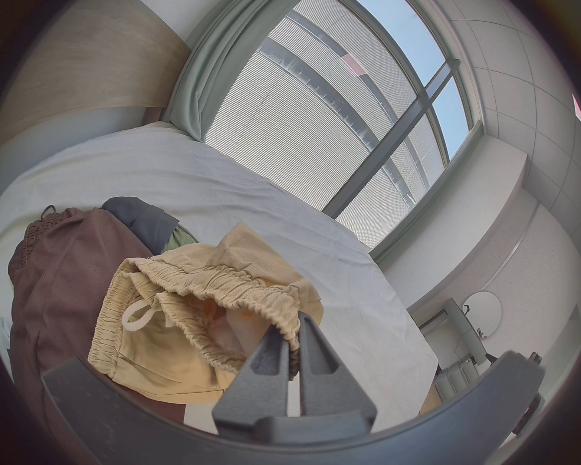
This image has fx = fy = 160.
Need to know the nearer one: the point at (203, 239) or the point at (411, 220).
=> The point at (203, 239), I think.
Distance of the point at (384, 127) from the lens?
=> Around 119.1cm.
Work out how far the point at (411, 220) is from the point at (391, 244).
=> It comes to 40.6cm.
